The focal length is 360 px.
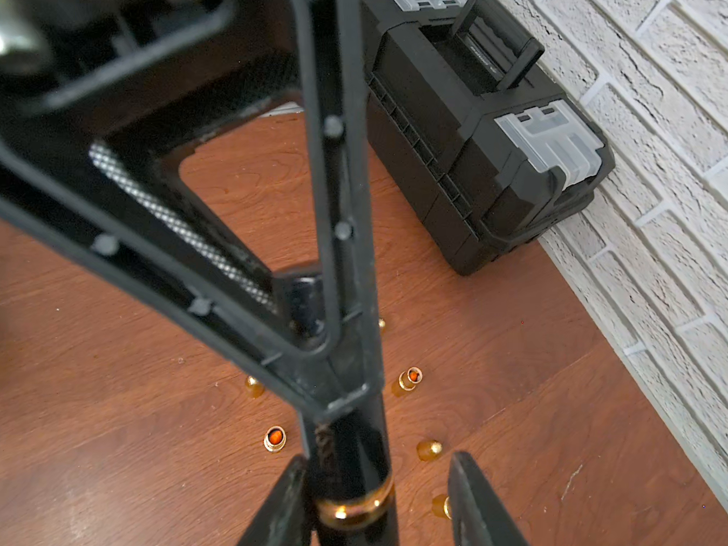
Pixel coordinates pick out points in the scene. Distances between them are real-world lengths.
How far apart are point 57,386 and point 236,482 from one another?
0.627 feet

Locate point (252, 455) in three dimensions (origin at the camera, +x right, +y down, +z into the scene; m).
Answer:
(-0.109, 0.169, 0.371)

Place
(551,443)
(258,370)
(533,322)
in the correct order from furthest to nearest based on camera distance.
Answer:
(533,322) > (551,443) > (258,370)

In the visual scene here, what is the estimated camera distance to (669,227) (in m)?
0.441

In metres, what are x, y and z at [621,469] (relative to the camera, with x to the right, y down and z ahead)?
(0.322, 0.228, 0.436)

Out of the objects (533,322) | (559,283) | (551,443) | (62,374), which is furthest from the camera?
(559,283)

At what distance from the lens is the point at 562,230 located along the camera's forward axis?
57.5 cm

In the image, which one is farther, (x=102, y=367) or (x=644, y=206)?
(x=644, y=206)

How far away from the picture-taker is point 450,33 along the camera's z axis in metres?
0.490

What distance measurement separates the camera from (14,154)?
1.94 inches

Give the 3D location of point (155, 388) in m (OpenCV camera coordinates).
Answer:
(-0.209, 0.108, 0.382)

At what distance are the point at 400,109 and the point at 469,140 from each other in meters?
0.126

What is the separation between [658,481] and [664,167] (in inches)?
14.45

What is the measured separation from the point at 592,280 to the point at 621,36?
1.026 feet

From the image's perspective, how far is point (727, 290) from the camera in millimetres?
404

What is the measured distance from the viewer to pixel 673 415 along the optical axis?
0.495 metres

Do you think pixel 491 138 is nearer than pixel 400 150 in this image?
Yes

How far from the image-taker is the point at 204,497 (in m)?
0.349

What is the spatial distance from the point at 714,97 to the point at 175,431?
0.648 m

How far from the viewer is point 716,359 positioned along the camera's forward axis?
0.432 metres

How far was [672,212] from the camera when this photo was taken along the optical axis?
0.434m

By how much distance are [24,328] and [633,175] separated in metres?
0.723
